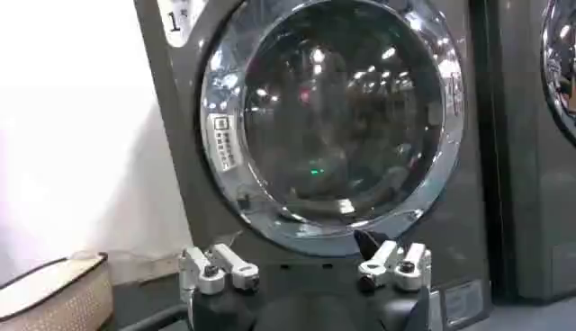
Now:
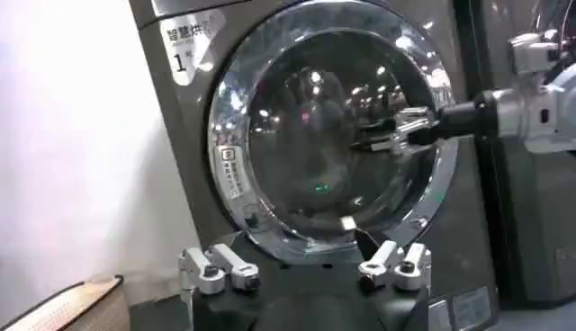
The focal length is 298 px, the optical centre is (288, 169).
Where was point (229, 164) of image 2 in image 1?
[222, 134]
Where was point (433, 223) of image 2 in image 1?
[428, 215]
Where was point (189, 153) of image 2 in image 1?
[179, 121]
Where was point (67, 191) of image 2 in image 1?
[52, 163]
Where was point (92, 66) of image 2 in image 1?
[83, 33]
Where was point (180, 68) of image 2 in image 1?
[174, 28]
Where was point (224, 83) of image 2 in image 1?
[220, 48]
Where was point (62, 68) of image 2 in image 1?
[51, 34]
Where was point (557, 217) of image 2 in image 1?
[557, 213]
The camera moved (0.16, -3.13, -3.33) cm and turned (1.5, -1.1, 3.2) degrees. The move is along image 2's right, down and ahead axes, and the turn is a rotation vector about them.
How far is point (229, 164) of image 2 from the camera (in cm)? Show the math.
In image 1: (222, 134)
Lens distortion: small
Without the rotation = (222, 134) rotated by (-1.5, 1.1, -3.2) degrees = (227, 146)
Disparity in y = 146 - 164 = -18 px
Pixels from centre = 146 - 169 = -23 px
Depth = (focal length · move down - pixels from centre · move ahead) / disparity = (298 · (-3.13) - (-23) · (-3.33)) / (-18) = (-932.74 - 76.59) / (-18) = -1009.33 / (-18) = 56.1 cm
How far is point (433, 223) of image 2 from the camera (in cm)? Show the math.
In image 1: (428, 215)
Lens distortion: small
Without the rotation = (428, 215) rotated by (-1.5, 1.1, -3.2) degrees = (438, 215)
Disparity in y = 215 - 223 = -8 px, too small to triangulate
Estimated depth ≈ 71.8 cm
